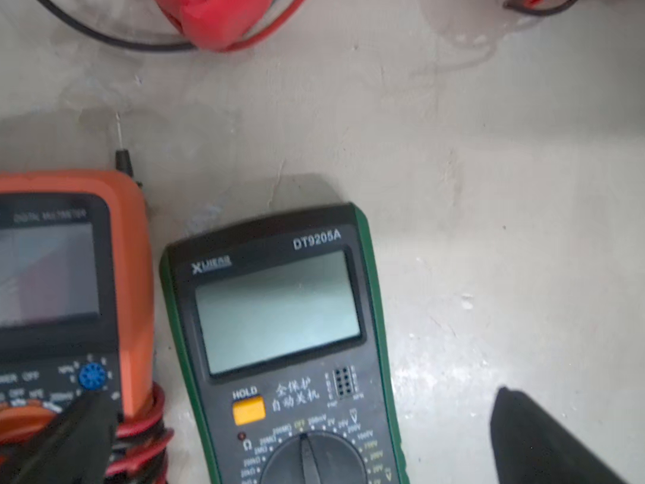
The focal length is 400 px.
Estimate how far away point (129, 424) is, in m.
0.13
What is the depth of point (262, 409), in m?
0.15
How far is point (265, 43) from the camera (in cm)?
18.0
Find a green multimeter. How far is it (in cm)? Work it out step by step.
Pixel: (277, 308)
Endpoints: (194, 408), (388, 375)
Size in the image = sqrt((388 - 194)^2 + (408 - 375)^2) = 197 px
Real size ≈ 7.8 cm
Distance = focal length * real size / size in the image = 400 * 7.8 / 197 = 15.8 cm
